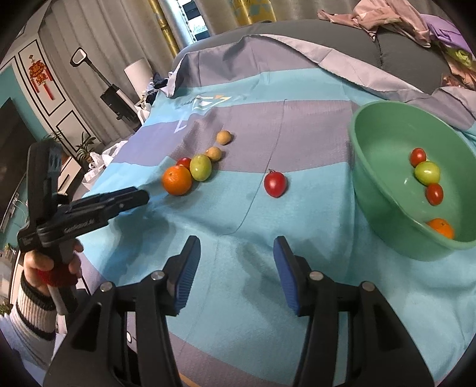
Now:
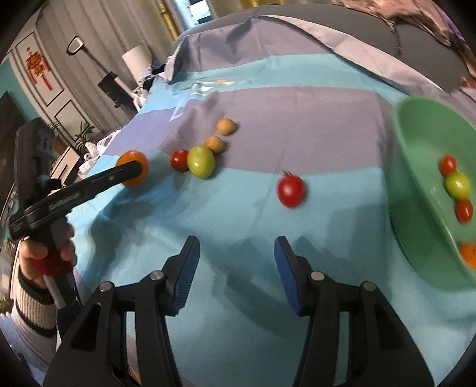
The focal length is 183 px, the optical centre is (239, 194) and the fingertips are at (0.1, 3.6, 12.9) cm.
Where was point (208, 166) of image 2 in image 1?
[206, 171]
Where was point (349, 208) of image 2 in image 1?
[322, 194]
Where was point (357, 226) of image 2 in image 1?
[329, 208]
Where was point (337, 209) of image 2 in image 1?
[313, 196]
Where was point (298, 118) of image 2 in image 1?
[284, 128]
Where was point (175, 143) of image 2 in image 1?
[181, 152]
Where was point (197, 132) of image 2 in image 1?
[199, 142]
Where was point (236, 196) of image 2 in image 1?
[231, 192]
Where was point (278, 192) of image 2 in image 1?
[265, 186]
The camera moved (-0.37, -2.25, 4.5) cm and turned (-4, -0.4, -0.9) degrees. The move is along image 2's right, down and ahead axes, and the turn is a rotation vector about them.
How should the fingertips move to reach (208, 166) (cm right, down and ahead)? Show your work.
In image 1: (206, 171)
Lens distortion: small
With the camera's turn undone = (206, 171) rotated by (4, 0.4, 0.9) degrees = (207, 157)
Shift in y = 157 - 166 = -9 px, too small to triangulate
Estimated depth: about 21.4 cm
Right of the camera = (x - centre x) * depth / focal length = (208 - 239) * 21.4 / 183 = -3.6 cm
Down from the camera = (y - centre y) * depth / focal length = (166 - 194) * 21.4 / 183 = -3.3 cm
Offset = (right, down, depth) - fingertips = (-3.6, -3.3, 21.4) - (0.1, 3.6, 12.9) = (-3.7, -6.9, 8.5) cm
Between the fingers? no
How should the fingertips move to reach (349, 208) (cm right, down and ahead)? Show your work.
In image 1: (322, 194)
Lens distortion: too large to triangulate
Estimated depth: about 13.1 cm
Right of the camera: about 9.1 cm
Down from the camera: about 1.1 cm
Offset = (right, down, depth) - fingertips = (9.1, 1.1, 13.1) - (0.1, 3.6, 12.9) = (9.0, -2.5, 0.2) cm
Between the fingers? no
